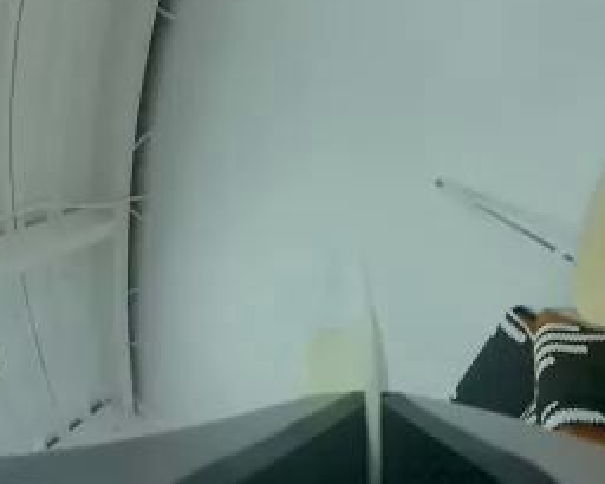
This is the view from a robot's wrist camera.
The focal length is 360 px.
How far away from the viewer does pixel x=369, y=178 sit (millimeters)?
1346 mm.
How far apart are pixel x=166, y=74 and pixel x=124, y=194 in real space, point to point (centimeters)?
69.4 cm.
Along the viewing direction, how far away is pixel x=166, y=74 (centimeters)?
168.8 cm.
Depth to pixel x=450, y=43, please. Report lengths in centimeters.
101.7 cm.
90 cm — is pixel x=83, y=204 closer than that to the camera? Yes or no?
No.
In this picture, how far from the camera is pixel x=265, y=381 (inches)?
83.3 in.
